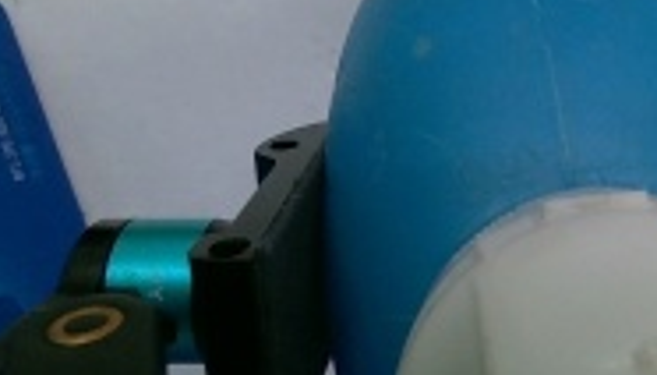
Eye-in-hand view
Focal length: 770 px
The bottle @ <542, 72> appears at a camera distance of 82 millimetres.
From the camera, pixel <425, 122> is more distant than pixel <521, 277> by 26 millimetres.
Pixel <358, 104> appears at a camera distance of 95 millimetres.
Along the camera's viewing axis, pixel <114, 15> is 256 millimetres out.
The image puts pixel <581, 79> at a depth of 81 millimetres.
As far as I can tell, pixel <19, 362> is 71 millimetres from the camera.
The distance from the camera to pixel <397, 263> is 84 millimetres.
